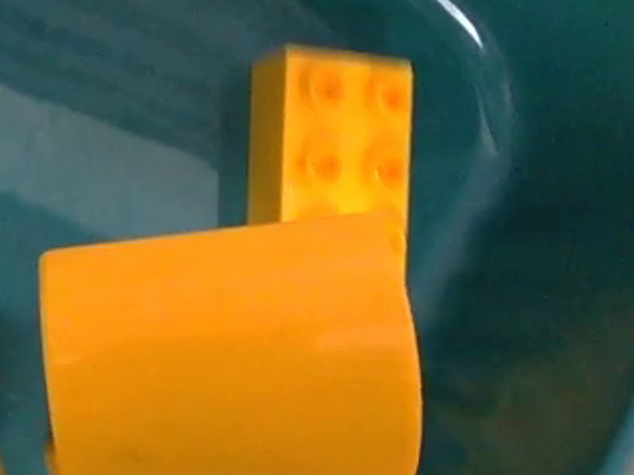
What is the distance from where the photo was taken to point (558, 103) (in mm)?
202

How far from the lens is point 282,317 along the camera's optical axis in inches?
2.82

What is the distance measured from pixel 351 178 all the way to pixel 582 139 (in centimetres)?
6.1

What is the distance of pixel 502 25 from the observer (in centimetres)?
20.2

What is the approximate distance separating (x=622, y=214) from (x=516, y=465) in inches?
2.38

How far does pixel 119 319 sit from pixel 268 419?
0.02 m

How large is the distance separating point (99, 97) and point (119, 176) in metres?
0.02

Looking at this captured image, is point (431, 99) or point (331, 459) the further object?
point (431, 99)

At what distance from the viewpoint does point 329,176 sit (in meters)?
0.17

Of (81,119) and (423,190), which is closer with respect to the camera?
(81,119)

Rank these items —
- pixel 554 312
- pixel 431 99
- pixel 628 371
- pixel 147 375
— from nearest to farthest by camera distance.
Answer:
pixel 147 375, pixel 628 371, pixel 554 312, pixel 431 99

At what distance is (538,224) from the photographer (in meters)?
0.20

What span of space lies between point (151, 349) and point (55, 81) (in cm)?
11.4

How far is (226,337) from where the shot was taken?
0.230 ft

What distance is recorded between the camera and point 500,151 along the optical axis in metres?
0.21

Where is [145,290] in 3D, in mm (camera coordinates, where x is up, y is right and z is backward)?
(-5, -15, -70)

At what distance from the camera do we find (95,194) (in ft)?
0.56

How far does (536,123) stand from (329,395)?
15.1 cm

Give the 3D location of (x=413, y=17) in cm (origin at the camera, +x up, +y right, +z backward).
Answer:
(5.5, 2.4, -20.3)

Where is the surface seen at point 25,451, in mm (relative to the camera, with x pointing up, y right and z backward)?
(-46, -63, -163)

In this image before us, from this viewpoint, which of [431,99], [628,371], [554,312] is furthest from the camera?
[431,99]

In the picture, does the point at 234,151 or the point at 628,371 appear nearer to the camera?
the point at 628,371

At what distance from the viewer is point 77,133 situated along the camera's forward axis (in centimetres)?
16.7
